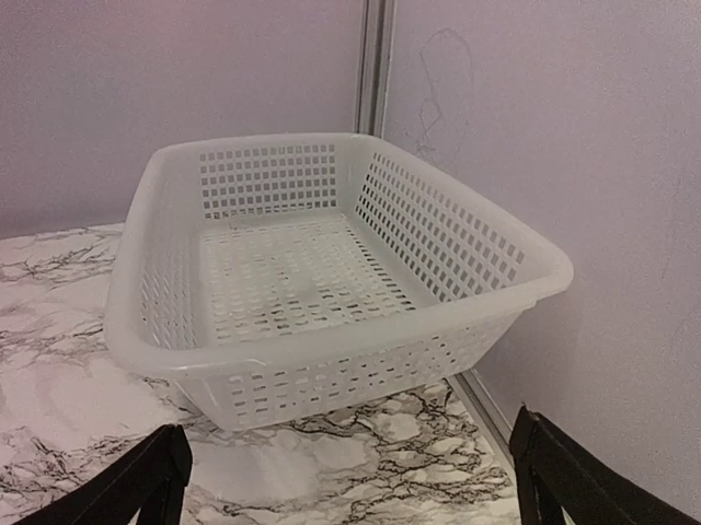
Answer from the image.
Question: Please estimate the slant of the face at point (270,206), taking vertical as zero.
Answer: approximately 12°

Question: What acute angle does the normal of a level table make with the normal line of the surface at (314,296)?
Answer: approximately 1°

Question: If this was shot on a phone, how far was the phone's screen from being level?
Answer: approximately 58°

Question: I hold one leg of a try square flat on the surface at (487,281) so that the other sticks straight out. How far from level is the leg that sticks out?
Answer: approximately 16°

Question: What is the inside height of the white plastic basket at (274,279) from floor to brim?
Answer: approximately 0.11 meters

